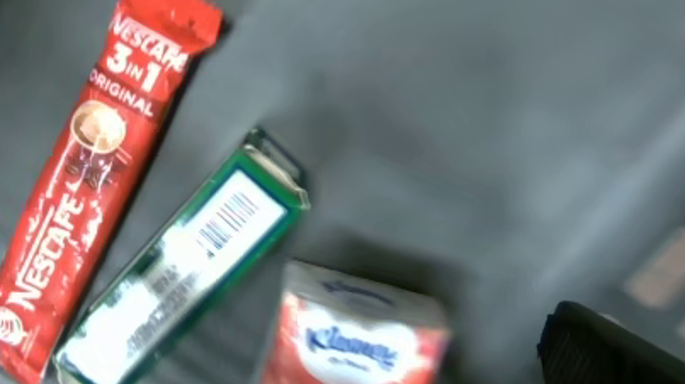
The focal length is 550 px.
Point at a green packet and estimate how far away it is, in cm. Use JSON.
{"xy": [245, 206], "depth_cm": 16.2}
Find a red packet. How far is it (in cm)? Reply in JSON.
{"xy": [165, 22], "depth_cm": 17.4}
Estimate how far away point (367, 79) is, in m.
0.182
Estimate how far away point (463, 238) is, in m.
0.189
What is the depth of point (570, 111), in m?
0.179
